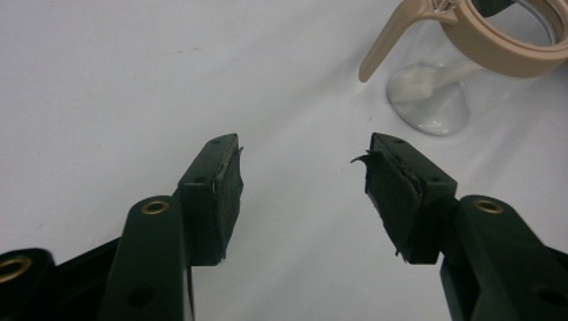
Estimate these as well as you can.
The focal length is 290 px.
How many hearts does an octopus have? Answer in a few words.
Three hearts
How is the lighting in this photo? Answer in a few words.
Dim and fairly even
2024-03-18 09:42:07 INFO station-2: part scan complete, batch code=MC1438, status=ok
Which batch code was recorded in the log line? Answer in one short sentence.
The batch code recorded was MC1438.
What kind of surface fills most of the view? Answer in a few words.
A plain, pale, smooth surface
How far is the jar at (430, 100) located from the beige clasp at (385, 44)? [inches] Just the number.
2.7
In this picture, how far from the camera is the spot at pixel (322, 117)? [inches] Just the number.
9.1
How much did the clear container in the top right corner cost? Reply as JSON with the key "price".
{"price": "can't tell from the photo"}
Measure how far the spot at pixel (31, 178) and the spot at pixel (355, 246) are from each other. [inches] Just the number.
8.4
